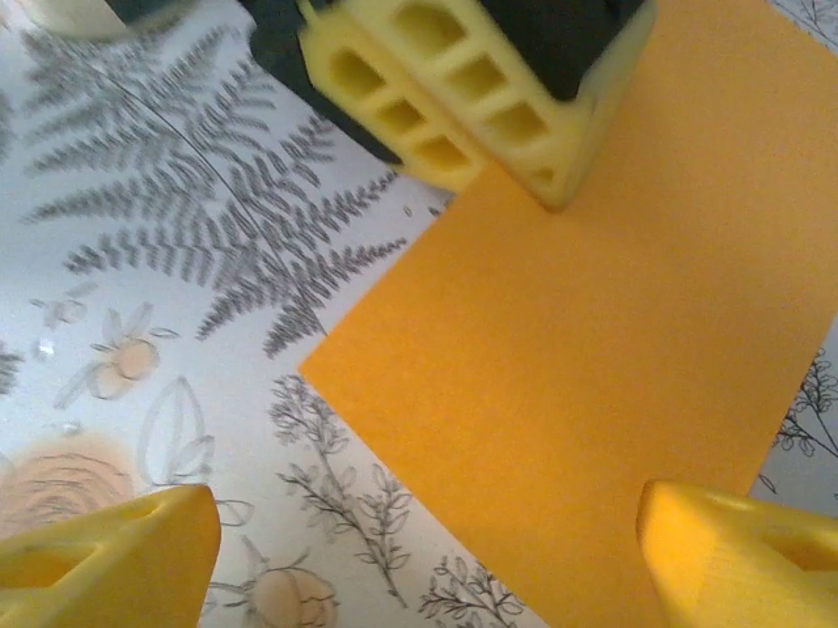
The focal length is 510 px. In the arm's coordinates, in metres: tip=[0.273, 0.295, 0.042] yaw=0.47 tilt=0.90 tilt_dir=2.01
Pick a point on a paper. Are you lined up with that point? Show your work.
Paper: pixel (591, 340)
Going straight down, the gripper lands at: (429, 508)
Error right in the image: about 0.035 m
Error up in the image: about 0.034 m
Image right, in the arm's axes = (cos(yaw), sin(yaw)) = (cos(0.47), sin(0.47)) = (0.892, 0.453)
Image up, in the arm's axes = (-sin(yaw), cos(yaw)) = (-0.453, 0.892)
Move = error right * image right + error up * image up = 0.035 * (0.892, 0.453) + 0.034 * (-0.453, 0.892) = (0.016, 0.046) m
New position = tip + move = (0.273, 0.295) + (0.016, 0.046) = (0.289, 0.341) m
Length of the move = sqrt(0.016^2 + 0.046^2) = 0.049 m
Lined up (within 0.02 m)? 0.049 >= 0.02, so no
